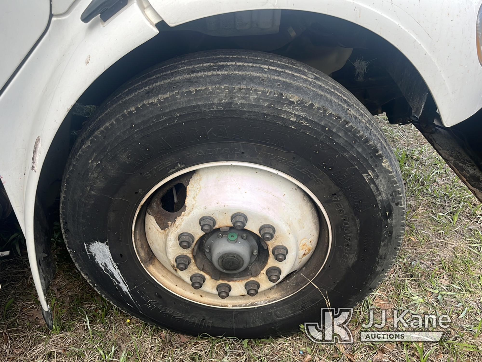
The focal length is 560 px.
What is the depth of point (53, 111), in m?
1.55
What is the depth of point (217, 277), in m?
1.92
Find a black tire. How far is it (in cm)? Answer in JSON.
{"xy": [239, 132], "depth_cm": 165.2}
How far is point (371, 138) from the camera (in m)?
1.68
